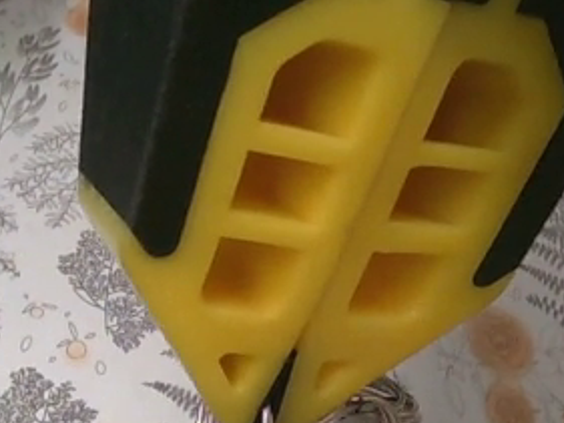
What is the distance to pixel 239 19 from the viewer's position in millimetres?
72

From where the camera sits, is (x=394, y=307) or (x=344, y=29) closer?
(x=344, y=29)

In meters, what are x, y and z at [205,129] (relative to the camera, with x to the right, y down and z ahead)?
(-0.008, -0.008, 0.077)

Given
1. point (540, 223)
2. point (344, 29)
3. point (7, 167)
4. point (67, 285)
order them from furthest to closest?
point (7, 167) > point (67, 285) > point (540, 223) > point (344, 29)

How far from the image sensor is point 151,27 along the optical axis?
77 mm

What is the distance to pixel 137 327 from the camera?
36.3 centimetres

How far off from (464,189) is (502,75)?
0.56 inches

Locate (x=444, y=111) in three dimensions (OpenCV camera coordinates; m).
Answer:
(0.019, -0.012, 0.096)

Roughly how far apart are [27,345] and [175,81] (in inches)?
11.62

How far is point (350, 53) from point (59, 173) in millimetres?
343

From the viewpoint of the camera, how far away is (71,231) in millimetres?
382

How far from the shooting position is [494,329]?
1.417 ft

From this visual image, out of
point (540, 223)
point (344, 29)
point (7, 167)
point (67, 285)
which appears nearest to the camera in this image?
point (344, 29)

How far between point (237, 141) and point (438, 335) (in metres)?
0.042

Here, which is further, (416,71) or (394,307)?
(394,307)

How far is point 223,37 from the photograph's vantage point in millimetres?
72

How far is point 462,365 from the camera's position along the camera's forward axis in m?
0.411

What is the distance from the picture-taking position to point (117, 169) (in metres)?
0.087

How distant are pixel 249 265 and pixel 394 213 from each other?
1.8 cm

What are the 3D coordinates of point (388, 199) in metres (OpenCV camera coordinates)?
(0.012, -0.001, 0.089)

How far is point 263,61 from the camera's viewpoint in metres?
0.075

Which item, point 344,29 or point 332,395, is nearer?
point 344,29
